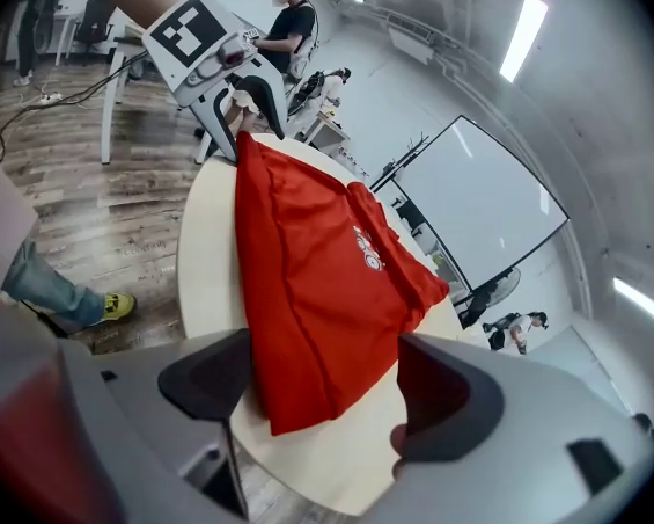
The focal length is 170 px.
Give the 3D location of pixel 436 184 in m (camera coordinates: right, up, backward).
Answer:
(0.908, 0.618, -1.214)

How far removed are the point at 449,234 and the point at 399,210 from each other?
1.654 m

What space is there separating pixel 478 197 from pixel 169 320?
1971 millimetres

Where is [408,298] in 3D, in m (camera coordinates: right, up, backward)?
(0.150, -0.069, -0.306)

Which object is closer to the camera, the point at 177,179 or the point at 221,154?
the point at 221,154

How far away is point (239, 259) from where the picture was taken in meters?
0.140

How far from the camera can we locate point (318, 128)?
94.18 inches

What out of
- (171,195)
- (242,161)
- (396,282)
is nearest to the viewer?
(242,161)

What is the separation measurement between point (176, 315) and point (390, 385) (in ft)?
2.795

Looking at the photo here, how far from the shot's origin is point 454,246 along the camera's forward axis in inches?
44.74

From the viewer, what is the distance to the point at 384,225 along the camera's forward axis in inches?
18.28

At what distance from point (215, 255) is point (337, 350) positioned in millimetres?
128

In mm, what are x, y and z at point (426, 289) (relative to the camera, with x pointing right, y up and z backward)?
(198, -57, -322)

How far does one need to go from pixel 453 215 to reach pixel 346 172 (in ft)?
3.267

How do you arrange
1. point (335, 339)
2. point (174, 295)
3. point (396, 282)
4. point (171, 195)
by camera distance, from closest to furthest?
point (335, 339) → point (396, 282) → point (174, 295) → point (171, 195)

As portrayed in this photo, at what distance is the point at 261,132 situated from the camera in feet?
7.033

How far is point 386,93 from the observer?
2412mm

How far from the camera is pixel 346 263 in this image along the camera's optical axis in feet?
0.795

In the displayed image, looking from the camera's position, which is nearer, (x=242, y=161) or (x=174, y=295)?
(x=242, y=161)

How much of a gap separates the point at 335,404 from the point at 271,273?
0.109 metres

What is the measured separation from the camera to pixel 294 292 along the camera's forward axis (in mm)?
147

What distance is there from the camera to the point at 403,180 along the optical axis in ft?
4.642

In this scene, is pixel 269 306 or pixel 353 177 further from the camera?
pixel 353 177
